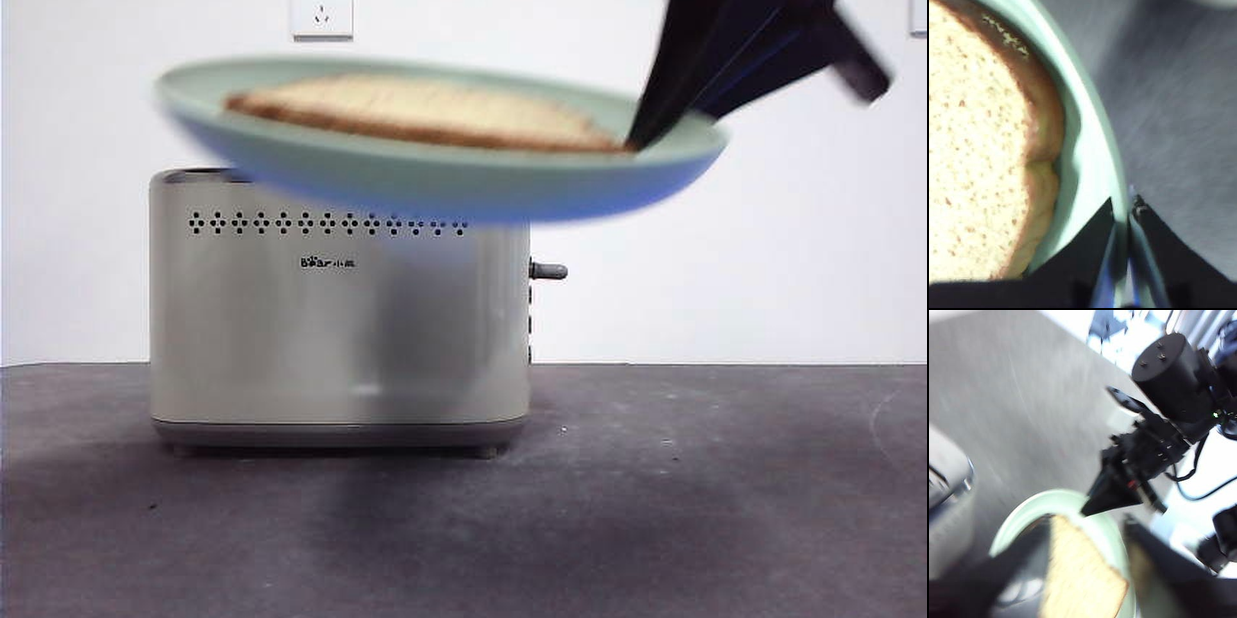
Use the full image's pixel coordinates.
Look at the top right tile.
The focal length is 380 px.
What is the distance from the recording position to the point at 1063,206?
6.44 inches

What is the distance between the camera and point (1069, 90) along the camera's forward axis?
0.15 metres

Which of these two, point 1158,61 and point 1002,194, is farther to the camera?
point 1158,61

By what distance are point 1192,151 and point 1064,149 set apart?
0.16 meters

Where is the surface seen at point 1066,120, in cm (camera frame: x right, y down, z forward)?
(-0.6, -1.3, 15.1)

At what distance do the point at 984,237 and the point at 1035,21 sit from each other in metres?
0.10

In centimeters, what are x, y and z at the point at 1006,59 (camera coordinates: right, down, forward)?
(-2.8, -3.4, 14.2)

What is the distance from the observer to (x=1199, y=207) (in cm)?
27.9

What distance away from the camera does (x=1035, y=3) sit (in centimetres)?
10.7

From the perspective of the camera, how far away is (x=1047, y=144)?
0.492 ft

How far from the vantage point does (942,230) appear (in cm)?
18.2

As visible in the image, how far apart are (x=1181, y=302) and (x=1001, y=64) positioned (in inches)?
4.20

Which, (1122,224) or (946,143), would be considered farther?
(946,143)

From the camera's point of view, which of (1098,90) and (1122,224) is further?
(1098,90)

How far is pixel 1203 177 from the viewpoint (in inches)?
10.96

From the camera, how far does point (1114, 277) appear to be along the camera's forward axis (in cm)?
11.1

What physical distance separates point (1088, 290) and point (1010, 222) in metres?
0.09
